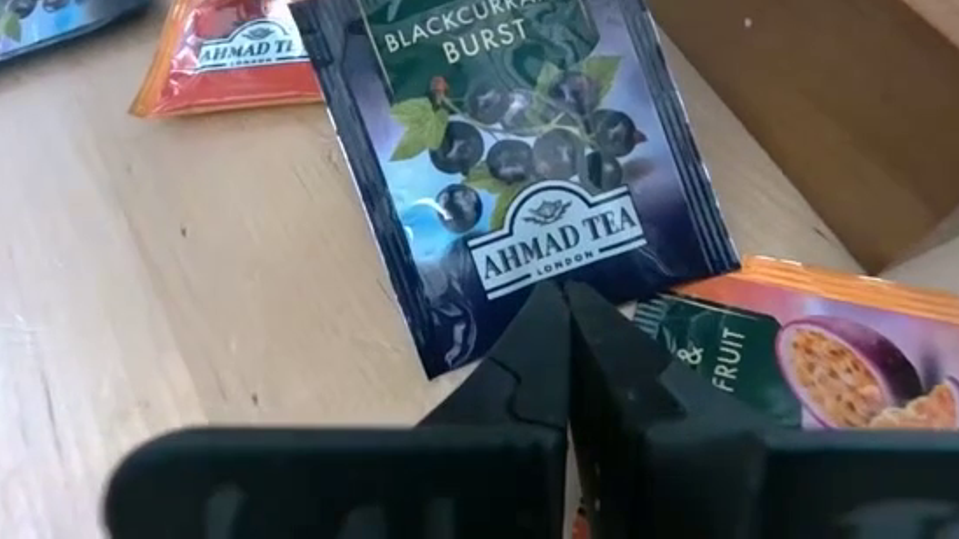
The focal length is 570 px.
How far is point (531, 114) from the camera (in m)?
0.108
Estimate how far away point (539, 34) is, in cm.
10.9
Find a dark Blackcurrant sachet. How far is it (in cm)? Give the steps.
Location: (503, 98)
Opposite edges: (359, 192), (670, 80)
Size in the image = sqrt((670 - 359)^2 + (192 - 80)^2) = 331 px
True size: about 6.3 cm
Distance from the camera = focal length * true size / size in the image = 570 * 6.3 / 331 = 10.8 cm
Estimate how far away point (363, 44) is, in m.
0.110
